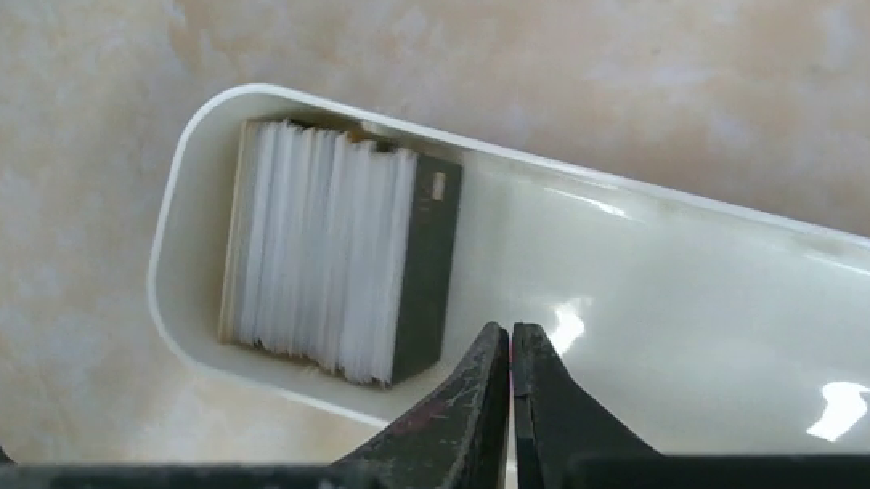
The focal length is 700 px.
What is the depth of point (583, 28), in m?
0.295
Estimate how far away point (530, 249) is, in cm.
30.0
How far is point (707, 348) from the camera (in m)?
0.287
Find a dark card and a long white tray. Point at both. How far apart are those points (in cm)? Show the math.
Dark card: pixel (426, 274), depth ≈ 27.9 cm
Long white tray: pixel (816, 331), depth ≈ 28.0 cm
Difference in the image plane ≈ 15.9 cm
Depth difference = 28.0 − 27.9 = 0.1 cm
Distance = √(difference in the image plane² + depth difference²) = √(15.9² + 0.1²) = 15.9 cm
